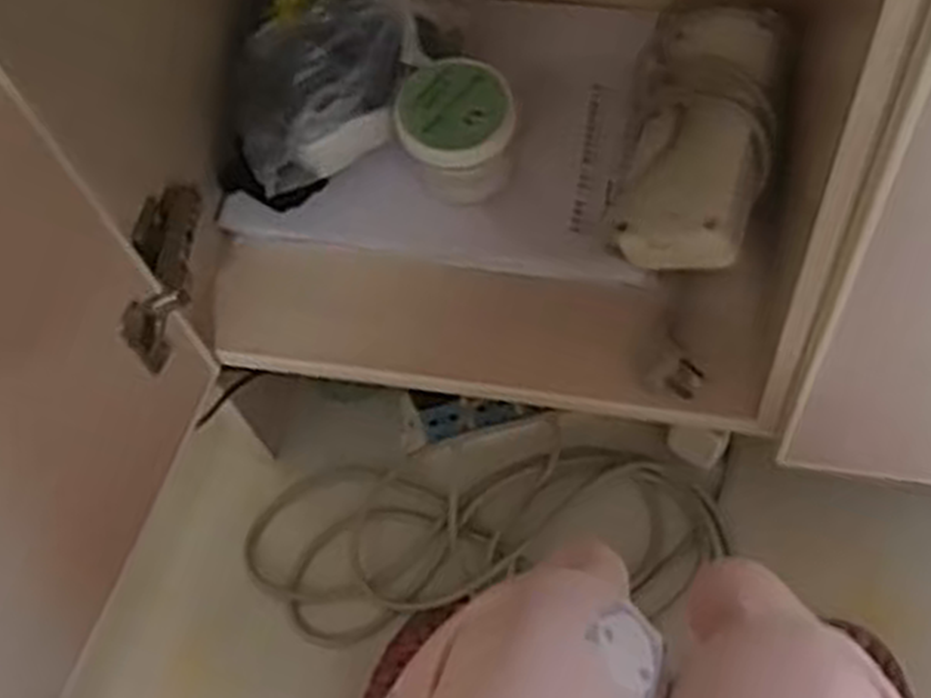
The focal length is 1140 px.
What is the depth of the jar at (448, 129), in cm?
75.5
